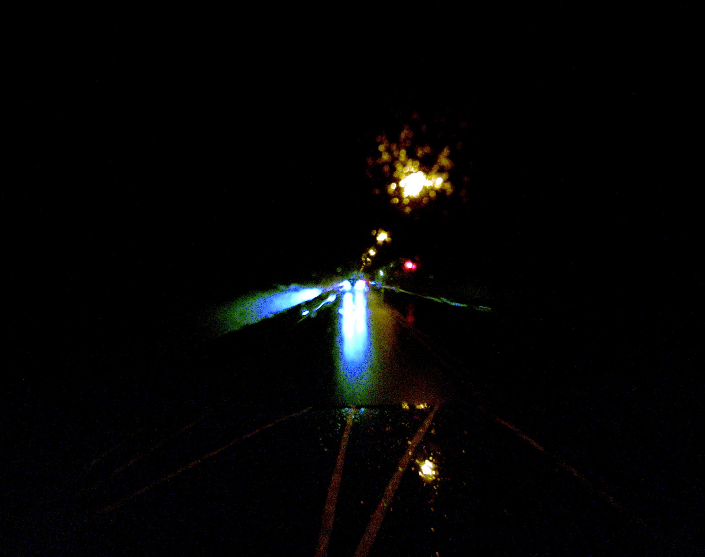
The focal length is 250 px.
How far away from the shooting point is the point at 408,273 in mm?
32506

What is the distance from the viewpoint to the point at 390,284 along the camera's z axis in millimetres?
50214

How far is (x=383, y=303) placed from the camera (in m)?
16.1

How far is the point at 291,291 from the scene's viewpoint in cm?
1309

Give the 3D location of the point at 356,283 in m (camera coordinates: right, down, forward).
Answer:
(0.35, 0.26, 29.66)

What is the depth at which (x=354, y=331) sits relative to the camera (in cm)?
805

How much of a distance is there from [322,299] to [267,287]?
926 centimetres

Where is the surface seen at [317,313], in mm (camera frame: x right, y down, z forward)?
(-1798, 1620, 12308)

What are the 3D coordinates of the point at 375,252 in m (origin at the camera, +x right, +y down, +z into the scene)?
(2.84, -3.73, 32.19)

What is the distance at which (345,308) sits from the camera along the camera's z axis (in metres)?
14.6

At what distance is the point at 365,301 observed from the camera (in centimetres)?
1767

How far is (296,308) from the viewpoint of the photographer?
516 inches

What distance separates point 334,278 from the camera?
128 ft

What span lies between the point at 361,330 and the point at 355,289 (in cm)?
2143
